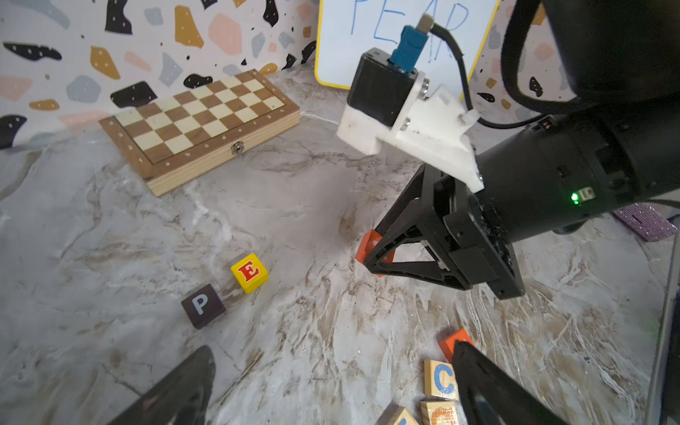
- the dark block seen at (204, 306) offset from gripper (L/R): Left: 130 millimetres.
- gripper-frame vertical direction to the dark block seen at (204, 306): Down.
